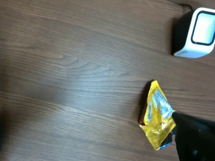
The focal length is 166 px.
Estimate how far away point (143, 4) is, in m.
0.49
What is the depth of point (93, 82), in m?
0.44
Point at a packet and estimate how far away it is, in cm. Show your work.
Pixel: (157, 116)
Opposite edges: (139, 125), (170, 106)
Apparent size = √((170 - 139)² + (125 - 106)²) = 36 px
Real size ≈ 9.7 cm
Distance = focal length × real size / apparent size = 166 × 9.7 / 36 = 44.7 cm
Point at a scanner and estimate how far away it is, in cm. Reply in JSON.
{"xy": [196, 31], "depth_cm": 42.8}
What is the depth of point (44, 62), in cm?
41.7
